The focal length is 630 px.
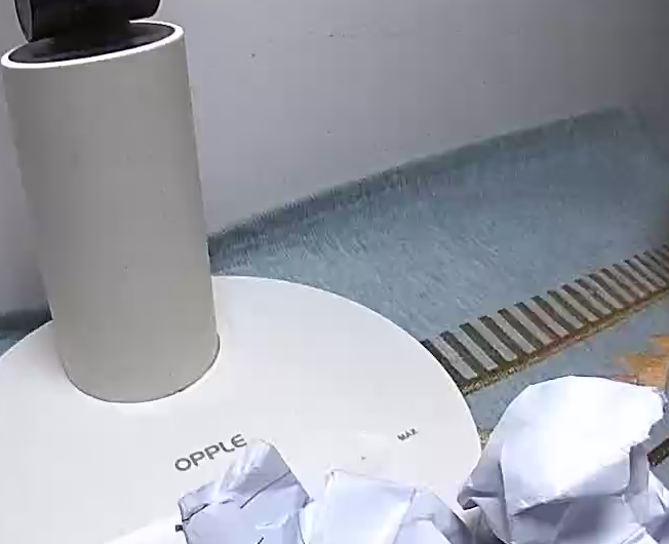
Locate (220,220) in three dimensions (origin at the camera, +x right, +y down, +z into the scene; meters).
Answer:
(-0.047, -0.022, 0.259)

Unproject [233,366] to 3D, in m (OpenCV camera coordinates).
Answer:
(-0.031, 0.029, 0.191)

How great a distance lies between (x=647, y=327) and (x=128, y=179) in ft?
0.723

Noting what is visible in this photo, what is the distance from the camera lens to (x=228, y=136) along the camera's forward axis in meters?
0.245

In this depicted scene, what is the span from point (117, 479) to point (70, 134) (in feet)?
0.290

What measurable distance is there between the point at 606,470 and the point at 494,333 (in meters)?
0.141

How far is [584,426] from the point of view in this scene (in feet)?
0.357

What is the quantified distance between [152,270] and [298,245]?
0.387 ft

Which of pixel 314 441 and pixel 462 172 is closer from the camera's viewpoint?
pixel 314 441

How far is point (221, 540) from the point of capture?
10.5 cm

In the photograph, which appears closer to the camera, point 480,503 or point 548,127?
point 480,503

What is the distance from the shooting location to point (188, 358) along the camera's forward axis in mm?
179

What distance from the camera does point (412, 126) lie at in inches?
11.56

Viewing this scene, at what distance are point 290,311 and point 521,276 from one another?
11.7cm

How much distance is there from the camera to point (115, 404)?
17.3 cm

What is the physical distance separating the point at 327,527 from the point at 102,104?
0.101 m

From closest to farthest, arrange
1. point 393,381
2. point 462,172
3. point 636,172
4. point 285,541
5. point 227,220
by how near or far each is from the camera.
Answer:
point 285,541, point 393,381, point 227,220, point 462,172, point 636,172

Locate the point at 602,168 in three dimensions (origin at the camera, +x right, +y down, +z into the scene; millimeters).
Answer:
(165, -68, 361)

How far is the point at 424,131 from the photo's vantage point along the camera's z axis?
299 mm

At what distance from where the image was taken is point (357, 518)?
108 millimetres

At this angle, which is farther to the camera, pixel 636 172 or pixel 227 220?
pixel 636 172

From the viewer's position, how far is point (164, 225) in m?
0.156

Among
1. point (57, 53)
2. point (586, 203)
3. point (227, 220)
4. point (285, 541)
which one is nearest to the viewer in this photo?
point (285, 541)
